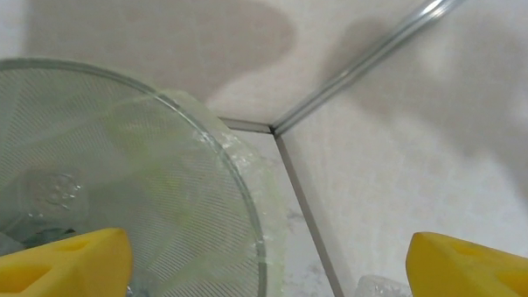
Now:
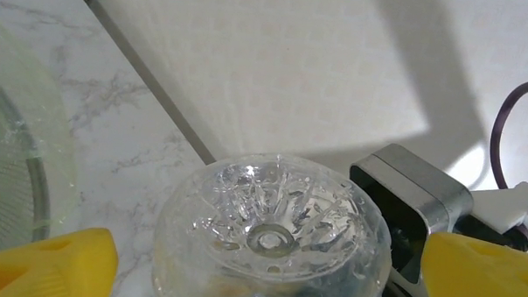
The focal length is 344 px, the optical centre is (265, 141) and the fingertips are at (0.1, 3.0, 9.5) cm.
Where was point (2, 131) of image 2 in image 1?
[252, 240]
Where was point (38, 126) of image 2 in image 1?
[272, 242]
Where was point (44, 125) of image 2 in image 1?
[275, 242]
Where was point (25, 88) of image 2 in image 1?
[272, 214]
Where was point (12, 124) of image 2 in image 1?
[260, 237]
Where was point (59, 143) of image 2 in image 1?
[280, 256]
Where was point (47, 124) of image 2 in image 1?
[277, 242]
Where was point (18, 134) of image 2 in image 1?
[260, 244]
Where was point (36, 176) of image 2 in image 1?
[262, 276]
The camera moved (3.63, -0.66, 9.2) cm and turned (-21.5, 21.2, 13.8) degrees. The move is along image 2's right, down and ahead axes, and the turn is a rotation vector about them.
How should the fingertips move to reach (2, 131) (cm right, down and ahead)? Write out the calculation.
Same point in image 1: (252, 240)
Lens distortion: small
Without the rotation = (252, 240) rotated by (21.5, -21.2, -13.8) degrees = (129, 127)
Parallax in x = 129 - 2 = 127 px
Pixels from centre = 129 - 265 = -136 px
Depth = (focal length * move right - pixels from centre * move ahead) / parallax = (344 * 3.63 - (-136) * 9.2) / 127 = (1248.72 - (-1251.2)) / 127 = 2499.92 / 127 = 19.7 cm
Right of the camera ≈ -15.3 cm
Down from the camera ≈ -0.6 cm
From the fingertips = (right, down, depth) - fingertips = (-15.3, -0.6, 19.7) - (0.1, 3.0, 9.5) = (-15.4, -3.6, 10.2) cm
Between the fingers? no
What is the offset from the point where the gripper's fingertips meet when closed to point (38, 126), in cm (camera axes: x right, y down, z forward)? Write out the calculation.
Same point in image 1: (272, 242)
Lens distortion: small
Without the rotation = (272, 242) rotated by (21.5, -21.2, -13.8) degrees = (151, 123)
Parallax in x = 151 - 38 = 113 px
Pixels from centre = 151 - 265 = -114 px
Depth = (focal length * move right - pixels from centre * move ahead) / parallax = (344 * 3.63 - (-114) * 9.2) / 113 = (1248.72 - (-1048.8)) / 113 = 2297.52 / 113 = 20.3 cm
Right of the camera ≈ -13.6 cm
Down from the camera ≈ -0.9 cm
From the fingertips = (right, down, depth) - fingertips = (-13.6, -0.9, 20.3) - (0.1, 3.0, 9.5) = (-13.7, -3.9, 10.8) cm
Between the fingers? no
